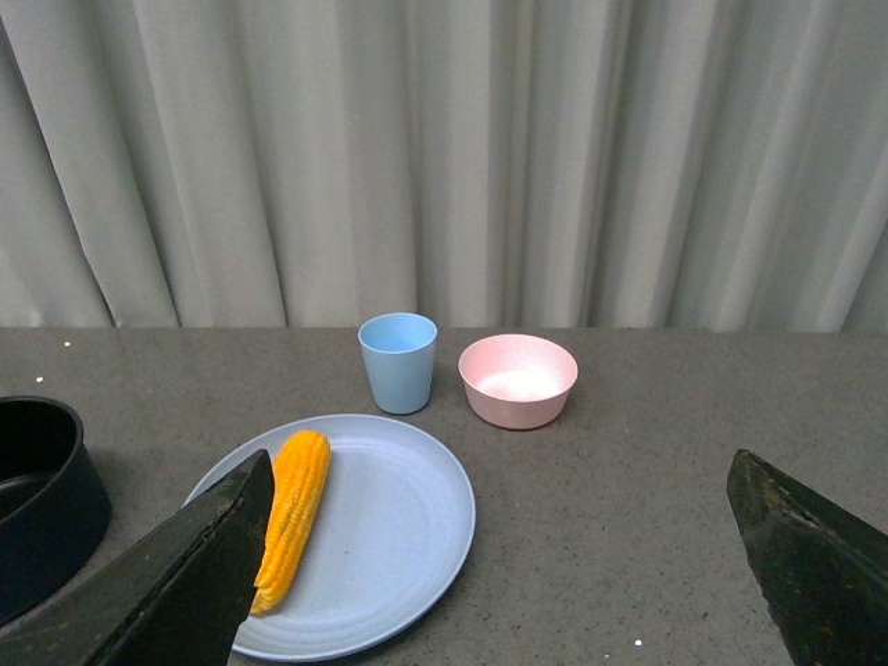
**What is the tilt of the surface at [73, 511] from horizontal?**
roughly 87°

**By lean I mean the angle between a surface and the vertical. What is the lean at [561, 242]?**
roughly 1°

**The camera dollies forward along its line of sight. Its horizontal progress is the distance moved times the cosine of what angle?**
roughly 30°

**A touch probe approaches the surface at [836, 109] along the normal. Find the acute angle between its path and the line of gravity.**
roughly 87°

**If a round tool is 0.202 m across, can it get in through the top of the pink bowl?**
no

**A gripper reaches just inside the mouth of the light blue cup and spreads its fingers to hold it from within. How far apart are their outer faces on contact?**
roughly 0.072 m

